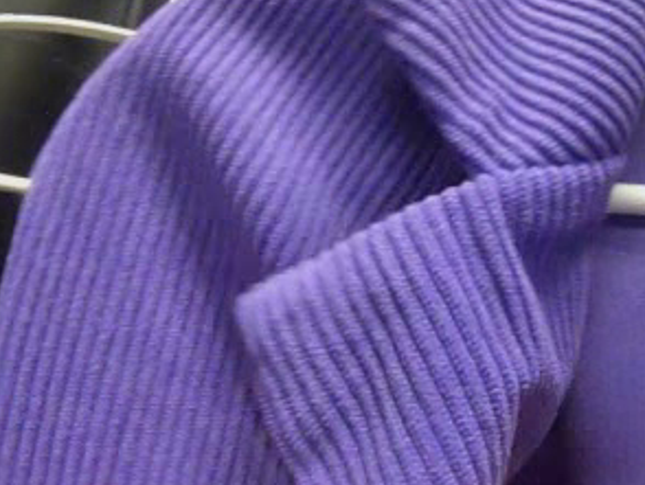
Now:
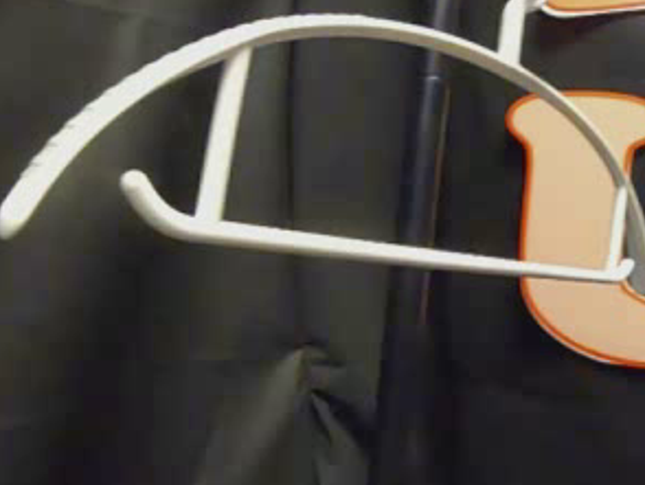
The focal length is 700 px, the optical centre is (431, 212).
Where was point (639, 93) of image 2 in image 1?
hidden
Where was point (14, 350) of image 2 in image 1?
out of view
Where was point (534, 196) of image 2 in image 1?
hidden
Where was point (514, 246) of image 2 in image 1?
hidden
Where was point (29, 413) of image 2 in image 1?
out of view
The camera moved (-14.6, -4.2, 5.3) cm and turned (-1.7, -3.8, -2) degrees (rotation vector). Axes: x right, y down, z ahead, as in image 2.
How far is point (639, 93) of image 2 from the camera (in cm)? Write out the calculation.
Match in image 1: hidden, so can't triangulate
Depth by eye ≈ 67.3 cm
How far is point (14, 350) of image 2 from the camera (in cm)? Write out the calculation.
Match in image 1: out of view, so can't triangulate
Depth by eye ≈ 42.5 cm
